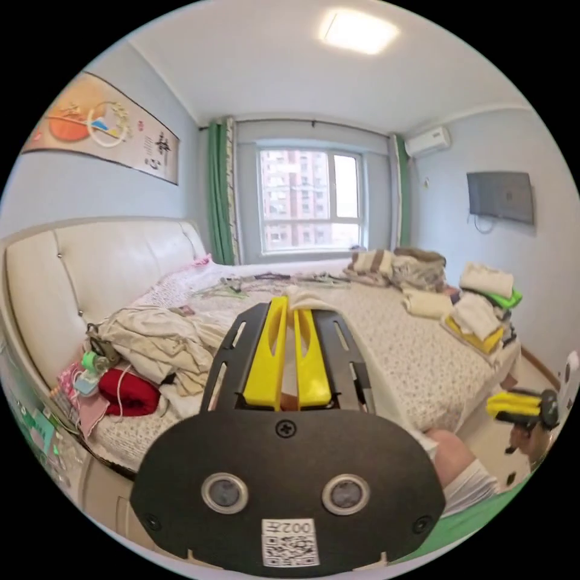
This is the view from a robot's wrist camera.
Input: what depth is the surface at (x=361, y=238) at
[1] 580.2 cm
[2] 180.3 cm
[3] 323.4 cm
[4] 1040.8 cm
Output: [3] 323.4 cm
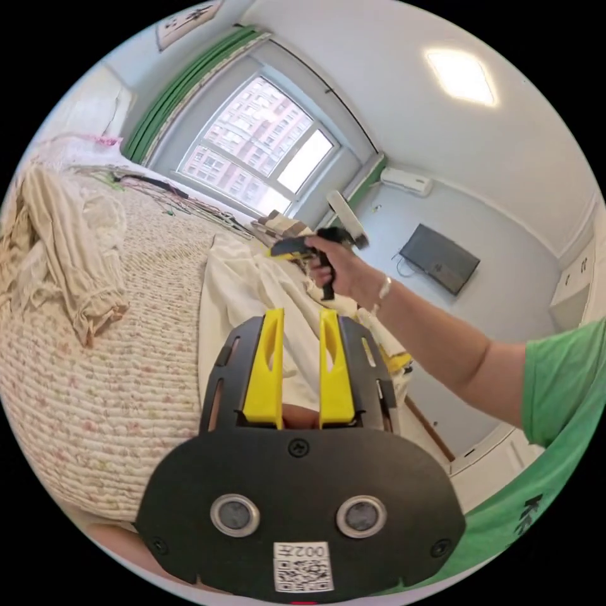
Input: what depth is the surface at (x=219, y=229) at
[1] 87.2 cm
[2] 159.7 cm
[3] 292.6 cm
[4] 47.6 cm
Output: [1] 87.2 cm
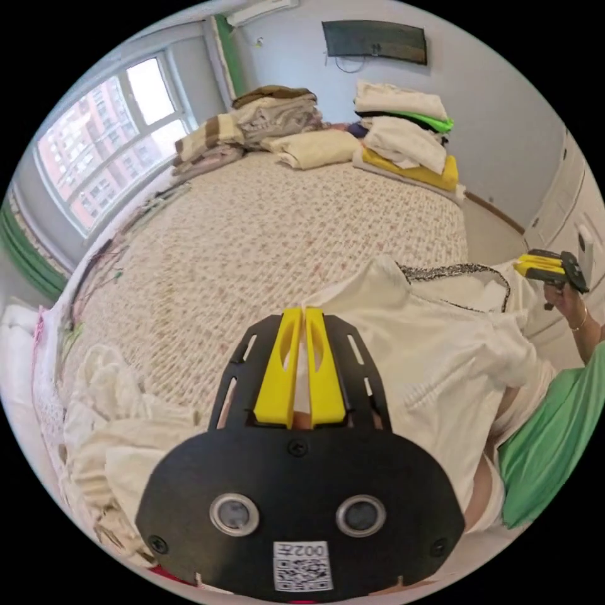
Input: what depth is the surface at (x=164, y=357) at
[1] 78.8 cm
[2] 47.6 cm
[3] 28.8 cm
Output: [3] 28.8 cm
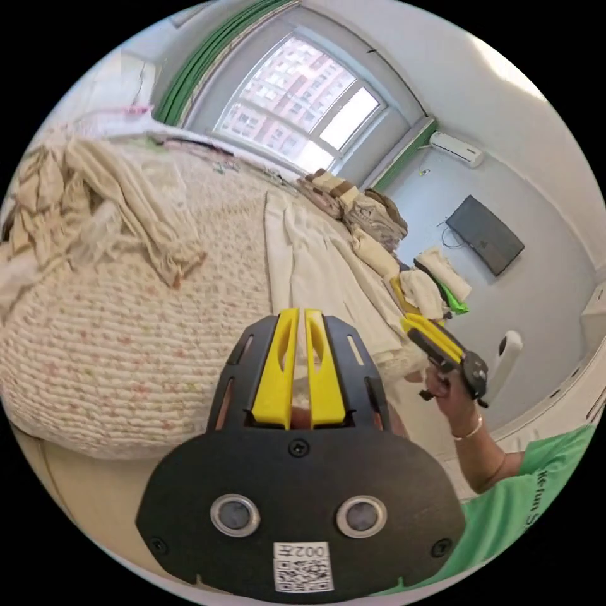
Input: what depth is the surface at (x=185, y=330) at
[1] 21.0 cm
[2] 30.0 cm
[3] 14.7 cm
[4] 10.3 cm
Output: [1] 21.0 cm
